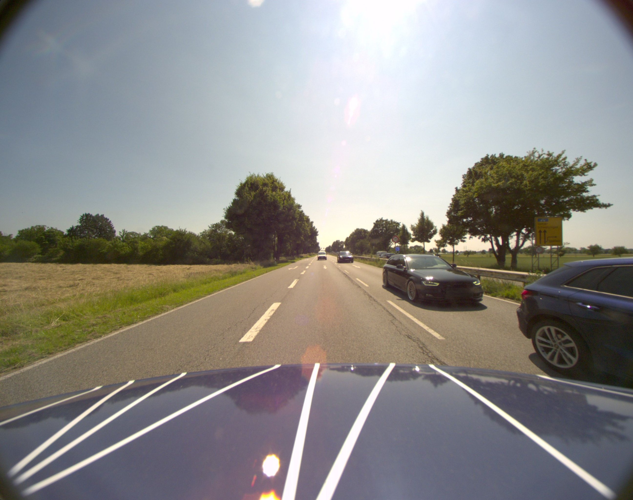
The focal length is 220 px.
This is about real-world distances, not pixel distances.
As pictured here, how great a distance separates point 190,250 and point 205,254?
3938 mm

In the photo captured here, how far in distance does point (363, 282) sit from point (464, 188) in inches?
831

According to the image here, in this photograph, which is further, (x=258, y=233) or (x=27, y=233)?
(x=27, y=233)

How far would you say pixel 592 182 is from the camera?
1834 centimetres

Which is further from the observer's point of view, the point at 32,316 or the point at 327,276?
the point at 327,276

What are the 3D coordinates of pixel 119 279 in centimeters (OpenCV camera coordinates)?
(-1845, 255, 2066)

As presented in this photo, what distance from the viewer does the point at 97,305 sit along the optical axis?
7.81m

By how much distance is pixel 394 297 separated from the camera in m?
7.82

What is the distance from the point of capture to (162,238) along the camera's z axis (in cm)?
5503

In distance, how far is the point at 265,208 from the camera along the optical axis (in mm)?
28650

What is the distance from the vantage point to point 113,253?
53.8 meters

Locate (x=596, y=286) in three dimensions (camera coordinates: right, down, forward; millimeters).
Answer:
(2997, 366, 2385)

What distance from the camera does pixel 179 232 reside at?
5170 cm

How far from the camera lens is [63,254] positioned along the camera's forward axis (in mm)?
56851

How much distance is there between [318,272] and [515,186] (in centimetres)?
1820

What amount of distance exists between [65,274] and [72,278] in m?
7.23

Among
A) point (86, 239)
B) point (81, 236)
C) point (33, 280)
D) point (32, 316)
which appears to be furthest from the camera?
point (81, 236)

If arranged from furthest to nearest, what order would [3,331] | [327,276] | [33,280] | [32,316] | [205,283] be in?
[33,280]
[327,276]
[205,283]
[32,316]
[3,331]

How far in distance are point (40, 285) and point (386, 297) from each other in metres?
26.7

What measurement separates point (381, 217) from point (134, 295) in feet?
215

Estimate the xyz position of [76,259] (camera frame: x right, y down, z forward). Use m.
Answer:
(-60.60, 1.71, 55.74)

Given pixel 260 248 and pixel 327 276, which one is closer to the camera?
pixel 327 276

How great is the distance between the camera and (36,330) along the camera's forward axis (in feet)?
16.6
